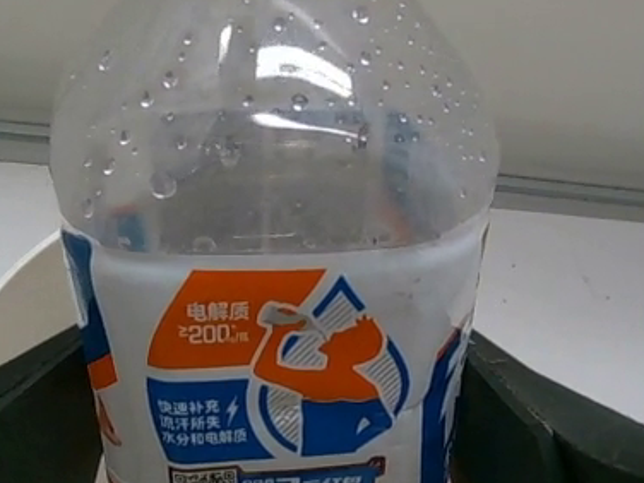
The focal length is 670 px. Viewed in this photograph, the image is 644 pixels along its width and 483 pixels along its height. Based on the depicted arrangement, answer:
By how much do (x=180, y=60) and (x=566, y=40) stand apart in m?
0.46

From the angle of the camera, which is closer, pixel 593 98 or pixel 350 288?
pixel 350 288

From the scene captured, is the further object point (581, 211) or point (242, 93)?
point (581, 211)

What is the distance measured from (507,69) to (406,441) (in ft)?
1.51

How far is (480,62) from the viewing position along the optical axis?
508 mm

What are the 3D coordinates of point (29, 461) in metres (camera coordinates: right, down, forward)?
(-0.045, 0.034, 0.101)

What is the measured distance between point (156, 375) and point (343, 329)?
0.03 meters

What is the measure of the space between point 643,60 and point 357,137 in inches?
19.50

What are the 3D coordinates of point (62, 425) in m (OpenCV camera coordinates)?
(-0.045, 0.032, 0.114)

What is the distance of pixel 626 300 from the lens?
591 mm

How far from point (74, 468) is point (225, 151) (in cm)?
7.0

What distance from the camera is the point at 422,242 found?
92mm

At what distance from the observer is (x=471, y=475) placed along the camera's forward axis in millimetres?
117

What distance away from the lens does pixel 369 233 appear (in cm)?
9.1

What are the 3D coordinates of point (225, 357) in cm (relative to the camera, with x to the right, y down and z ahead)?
(-1.4, 1.6, 9.3)

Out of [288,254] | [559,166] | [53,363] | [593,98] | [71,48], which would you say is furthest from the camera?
[559,166]

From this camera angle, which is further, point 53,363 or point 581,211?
point 581,211

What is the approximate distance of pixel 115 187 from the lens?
9.0 centimetres

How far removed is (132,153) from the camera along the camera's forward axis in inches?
3.55

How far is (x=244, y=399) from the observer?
0.10 m

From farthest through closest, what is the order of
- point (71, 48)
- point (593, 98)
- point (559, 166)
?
point (559, 166) > point (593, 98) > point (71, 48)

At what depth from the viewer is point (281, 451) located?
0.332ft

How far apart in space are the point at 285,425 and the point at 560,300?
0.52 metres
